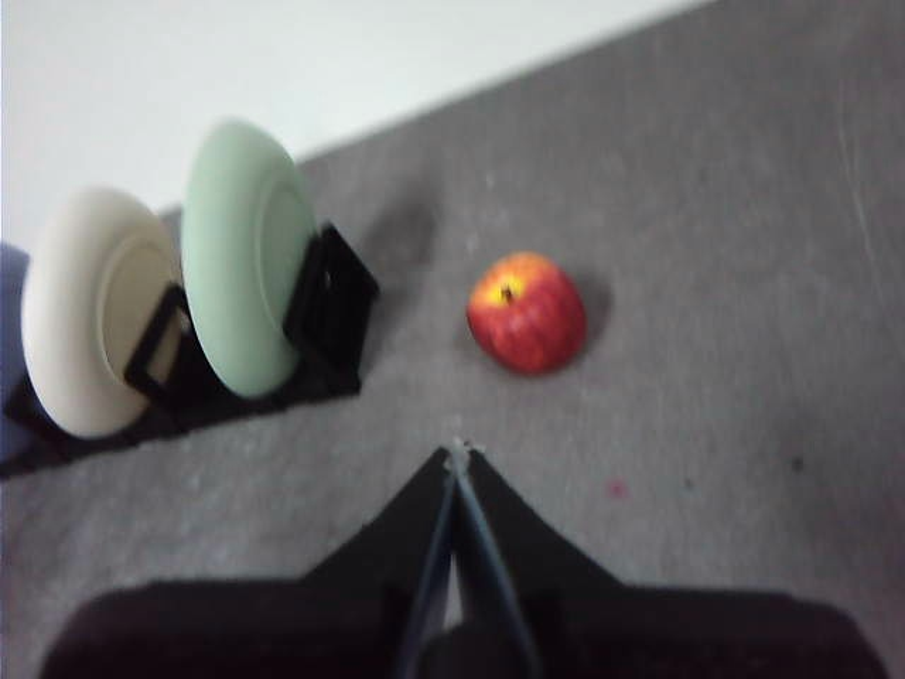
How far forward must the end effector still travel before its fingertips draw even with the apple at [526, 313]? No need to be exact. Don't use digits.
Twenty-four centimetres.
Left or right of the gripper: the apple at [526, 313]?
Right.
